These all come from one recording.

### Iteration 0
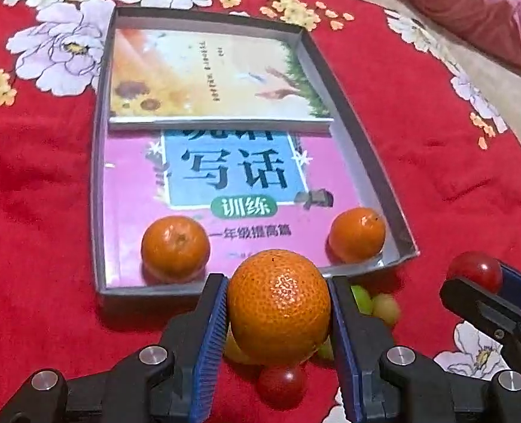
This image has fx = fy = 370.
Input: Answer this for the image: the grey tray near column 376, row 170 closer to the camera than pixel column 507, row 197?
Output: Yep
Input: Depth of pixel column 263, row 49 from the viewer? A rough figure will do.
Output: 380 millimetres
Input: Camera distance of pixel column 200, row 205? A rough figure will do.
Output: 265 millimetres

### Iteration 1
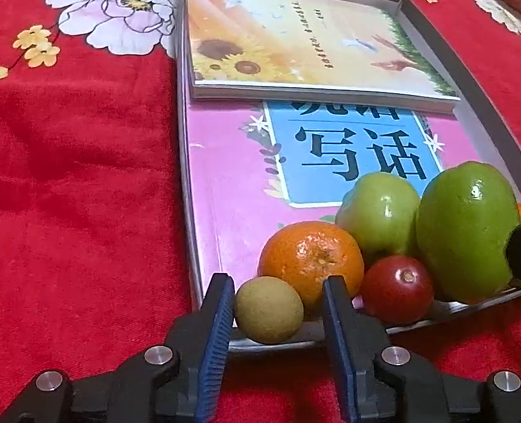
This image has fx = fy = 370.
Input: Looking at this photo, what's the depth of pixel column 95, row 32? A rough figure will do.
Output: 211 millimetres
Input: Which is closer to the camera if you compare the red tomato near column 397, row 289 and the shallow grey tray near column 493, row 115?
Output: The red tomato

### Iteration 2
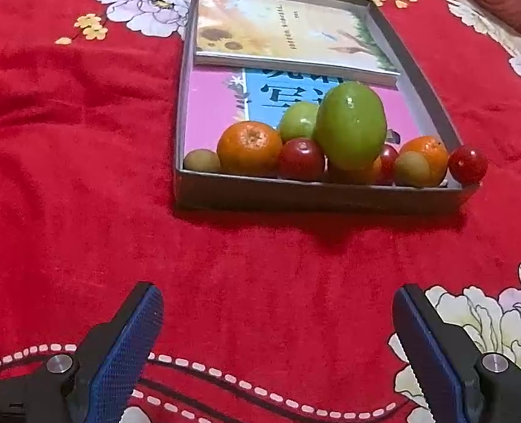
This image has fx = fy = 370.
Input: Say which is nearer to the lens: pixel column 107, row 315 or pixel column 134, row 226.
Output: Pixel column 107, row 315
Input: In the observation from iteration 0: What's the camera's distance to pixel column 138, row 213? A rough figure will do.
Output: 246 millimetres
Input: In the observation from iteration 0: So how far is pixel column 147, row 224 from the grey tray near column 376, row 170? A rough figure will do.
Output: 192 millimetres
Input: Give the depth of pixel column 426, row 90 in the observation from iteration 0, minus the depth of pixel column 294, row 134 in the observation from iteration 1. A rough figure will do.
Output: 229 millimetres
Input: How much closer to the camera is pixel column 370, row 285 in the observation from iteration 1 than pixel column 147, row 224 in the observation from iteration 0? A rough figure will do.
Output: 113 millimetres
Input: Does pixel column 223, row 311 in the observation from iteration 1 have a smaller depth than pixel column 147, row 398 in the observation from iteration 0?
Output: Nope
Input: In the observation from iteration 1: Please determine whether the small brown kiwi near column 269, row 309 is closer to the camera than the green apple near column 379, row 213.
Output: Yep
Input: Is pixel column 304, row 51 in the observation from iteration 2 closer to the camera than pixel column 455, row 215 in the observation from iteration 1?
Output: Nope
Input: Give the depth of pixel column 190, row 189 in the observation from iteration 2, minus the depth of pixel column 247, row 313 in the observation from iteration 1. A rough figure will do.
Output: 101 millimetres
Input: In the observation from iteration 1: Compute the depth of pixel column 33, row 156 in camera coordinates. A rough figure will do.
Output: 167 millimetres
